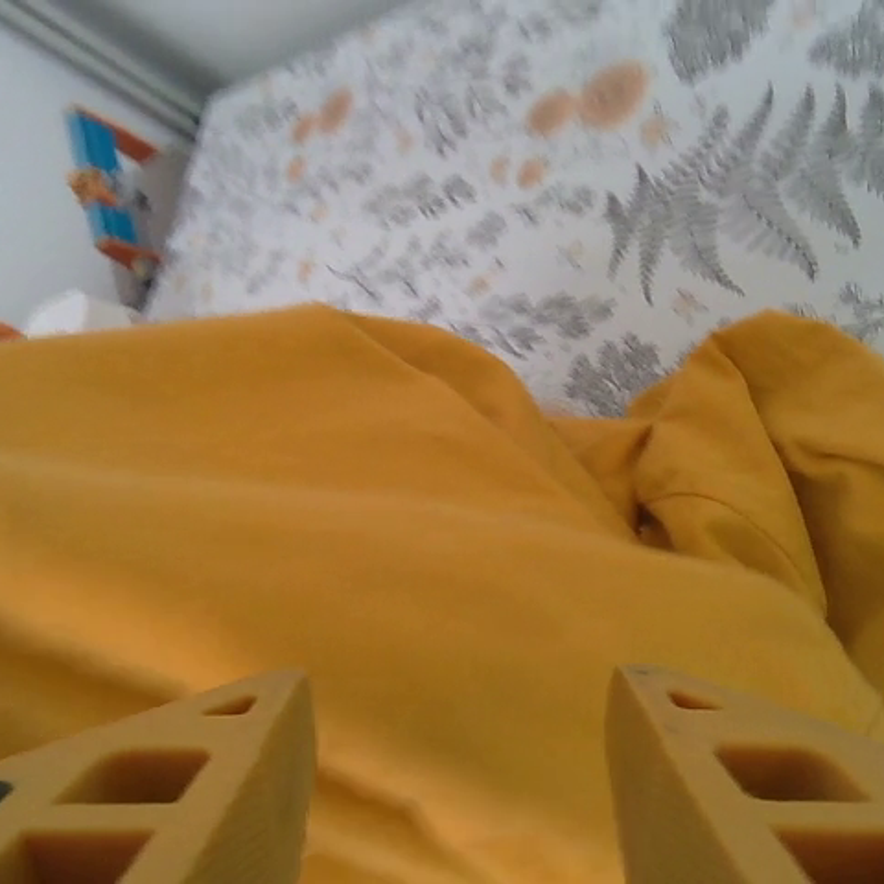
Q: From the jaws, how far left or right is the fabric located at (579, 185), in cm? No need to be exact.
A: right by 7 centimetres
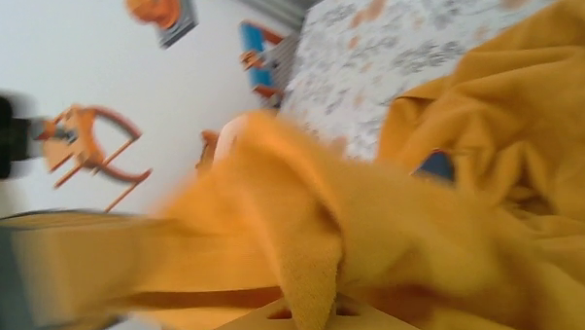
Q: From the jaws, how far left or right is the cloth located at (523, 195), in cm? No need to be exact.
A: right by 15 centimetres
